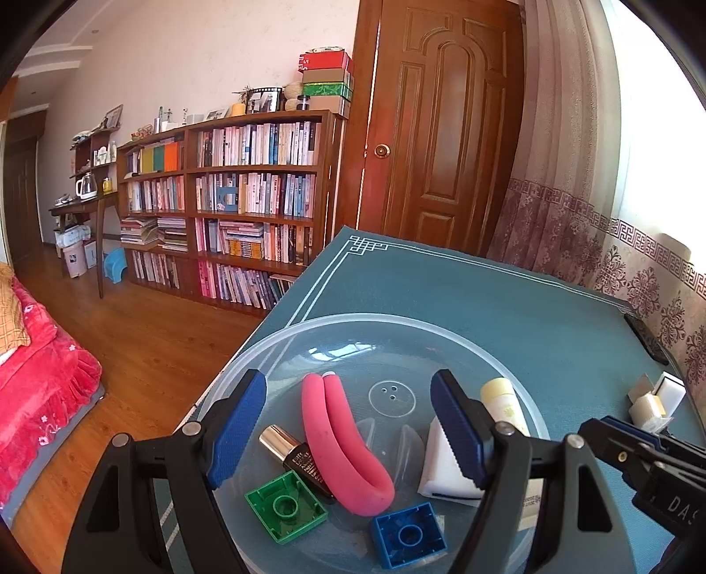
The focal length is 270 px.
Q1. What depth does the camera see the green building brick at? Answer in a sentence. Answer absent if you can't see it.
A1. The green building brick is at a depth of 106 mm.

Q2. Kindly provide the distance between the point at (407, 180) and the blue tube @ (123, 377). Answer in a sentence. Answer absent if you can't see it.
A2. absent

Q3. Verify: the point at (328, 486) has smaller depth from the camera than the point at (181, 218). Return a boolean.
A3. true

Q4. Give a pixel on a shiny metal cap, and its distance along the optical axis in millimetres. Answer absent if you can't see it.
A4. (277, 441), 140 mm

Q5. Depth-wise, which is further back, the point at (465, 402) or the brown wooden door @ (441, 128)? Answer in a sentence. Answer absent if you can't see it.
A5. Depth comparison of the point at (465, 402) and the brown wooden door @ (441, 128): the farther is the brown wooden door @ (441, 128).

